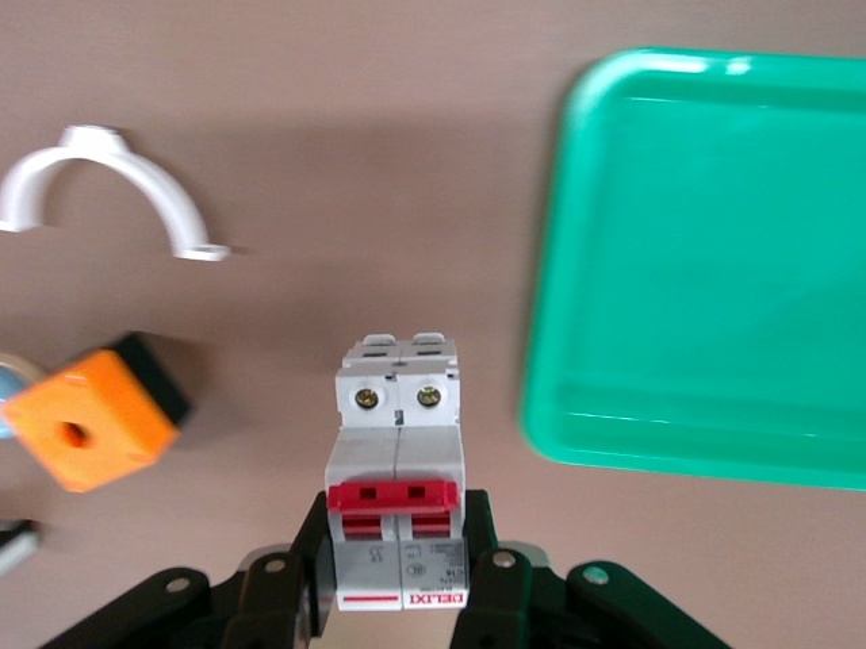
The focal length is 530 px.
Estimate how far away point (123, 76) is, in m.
0.31
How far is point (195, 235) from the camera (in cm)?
33.9
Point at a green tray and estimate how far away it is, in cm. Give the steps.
Pixel: (702, 269)
Opposite edges: (691, 475), (714, 51)
Apparent size = sqrt((714 - 691)**2 + (475 - 51)**2) = 425 px
True size ~ 27.0 cm
Depth = focal length * true size / apparent size = 530 * 27.0 / 425 = 33.7 cm
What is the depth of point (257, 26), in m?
0.29
